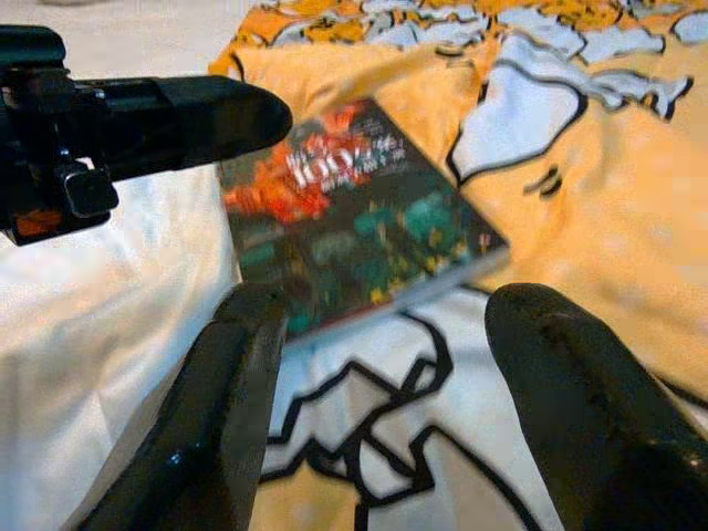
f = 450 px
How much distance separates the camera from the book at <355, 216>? Around 10.9 inches
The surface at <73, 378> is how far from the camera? Around 9.3 inches
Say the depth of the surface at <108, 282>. Around 10.8 inches
